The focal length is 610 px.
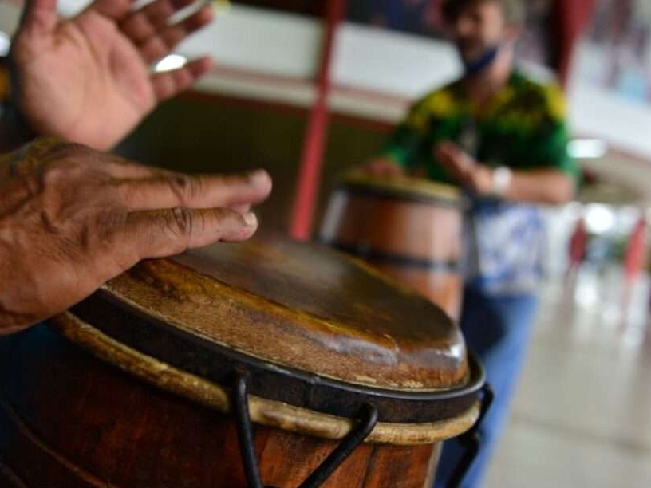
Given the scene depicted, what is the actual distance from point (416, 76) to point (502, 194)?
25.5 ft

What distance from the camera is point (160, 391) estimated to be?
0.52m

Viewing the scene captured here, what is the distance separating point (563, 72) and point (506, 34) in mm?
8651

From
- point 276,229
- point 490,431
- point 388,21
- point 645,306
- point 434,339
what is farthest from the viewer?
point 645,306

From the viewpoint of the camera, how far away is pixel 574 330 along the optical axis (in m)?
7.44

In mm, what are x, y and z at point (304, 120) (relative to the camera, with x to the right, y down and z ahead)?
(-431, -2493, 12137)

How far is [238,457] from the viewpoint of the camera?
535 mm

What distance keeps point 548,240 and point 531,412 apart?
74.3 inches

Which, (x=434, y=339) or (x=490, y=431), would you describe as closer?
(x=434, y=339)

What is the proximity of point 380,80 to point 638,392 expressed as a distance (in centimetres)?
581

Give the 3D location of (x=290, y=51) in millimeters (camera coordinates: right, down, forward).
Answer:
(-525, -2893, 9041)

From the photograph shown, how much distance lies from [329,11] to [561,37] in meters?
3.88

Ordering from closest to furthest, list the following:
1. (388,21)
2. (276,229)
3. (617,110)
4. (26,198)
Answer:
1. (26,198)
2. (276,229)
3. (388,21)
4. (617,110)

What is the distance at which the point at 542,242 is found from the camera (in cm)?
209

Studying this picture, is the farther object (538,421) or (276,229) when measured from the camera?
(538,421)

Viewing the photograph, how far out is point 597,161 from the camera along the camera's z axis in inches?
538

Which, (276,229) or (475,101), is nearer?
(276,229)

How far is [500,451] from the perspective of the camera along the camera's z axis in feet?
9.78

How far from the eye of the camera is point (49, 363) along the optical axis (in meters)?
0.56

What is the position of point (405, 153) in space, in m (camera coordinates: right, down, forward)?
(0.30, -0.34, 2.31)

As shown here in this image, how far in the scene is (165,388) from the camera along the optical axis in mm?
508

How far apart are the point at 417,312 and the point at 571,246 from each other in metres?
16.2

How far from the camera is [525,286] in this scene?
201 centimetres
